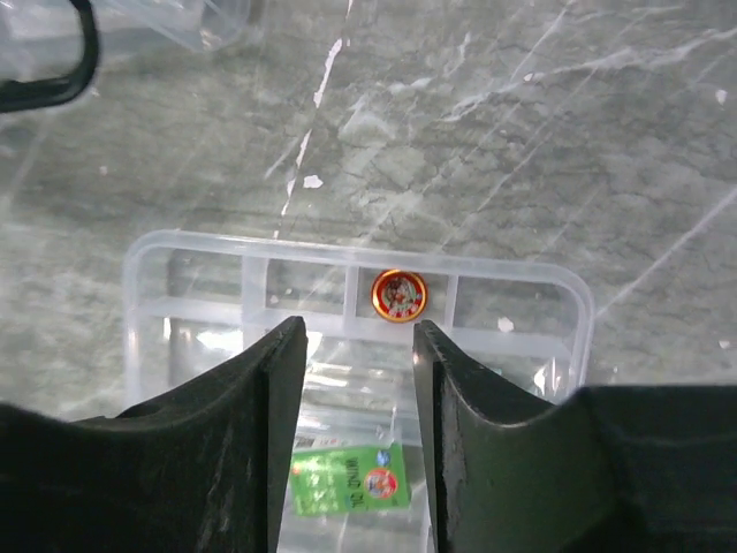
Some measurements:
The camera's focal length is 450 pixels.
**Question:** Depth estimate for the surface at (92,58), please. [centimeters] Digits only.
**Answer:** 13.3

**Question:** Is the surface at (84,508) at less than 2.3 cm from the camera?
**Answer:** No.

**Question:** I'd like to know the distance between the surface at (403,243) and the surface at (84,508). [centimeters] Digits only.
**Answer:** 17.6

